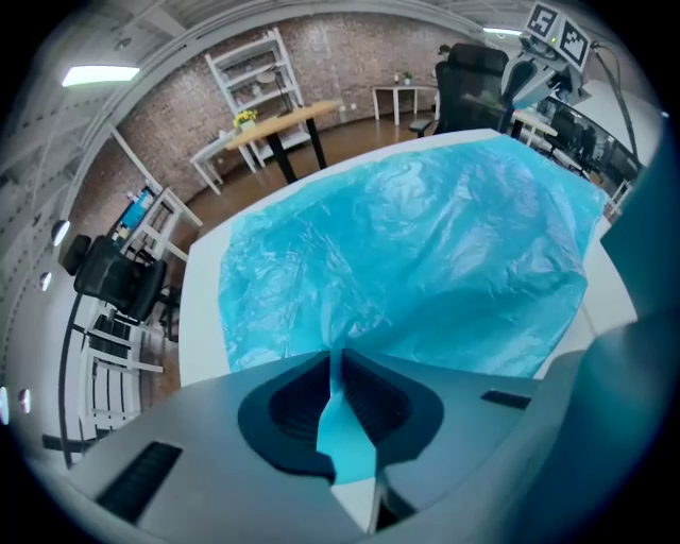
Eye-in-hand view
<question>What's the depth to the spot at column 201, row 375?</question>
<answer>112 millimetres.</answer>
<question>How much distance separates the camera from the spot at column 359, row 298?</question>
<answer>125 millimetres.</answer>
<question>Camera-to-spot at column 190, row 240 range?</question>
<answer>1767 millimetres.</answer>
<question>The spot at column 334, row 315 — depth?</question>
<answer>122 millimetres.</answer>
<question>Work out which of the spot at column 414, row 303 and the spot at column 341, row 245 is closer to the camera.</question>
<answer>The spot at column 414, row 303.</answer>
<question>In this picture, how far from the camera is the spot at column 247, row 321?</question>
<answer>129 millimetres.</answer>
